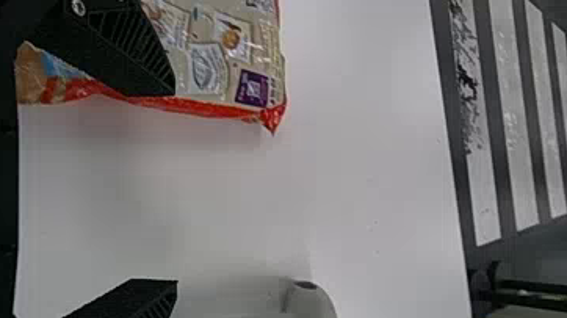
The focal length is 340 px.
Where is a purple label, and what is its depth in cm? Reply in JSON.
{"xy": [252, 94], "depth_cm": 27.3}
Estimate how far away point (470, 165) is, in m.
2.291
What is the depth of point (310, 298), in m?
0.271
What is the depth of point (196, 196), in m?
0.282
